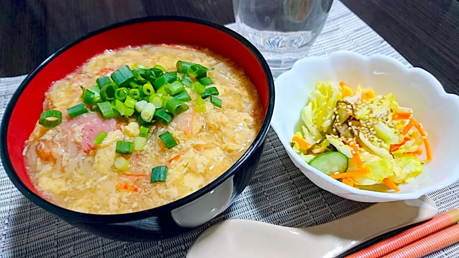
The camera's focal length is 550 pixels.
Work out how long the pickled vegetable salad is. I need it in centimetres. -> Around 8.7 cm, longest side.
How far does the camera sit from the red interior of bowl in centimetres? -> About 36.0 cm.
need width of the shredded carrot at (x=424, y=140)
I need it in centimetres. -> Just about 0.3 cm.
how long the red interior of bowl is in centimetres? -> I'd say 14.4 cm.
